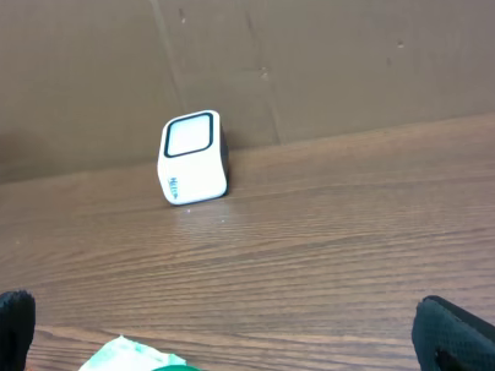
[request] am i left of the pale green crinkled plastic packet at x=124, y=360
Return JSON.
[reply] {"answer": false}
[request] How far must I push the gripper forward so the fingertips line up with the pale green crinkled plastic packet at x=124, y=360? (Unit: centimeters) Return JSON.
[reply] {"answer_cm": 13.2}
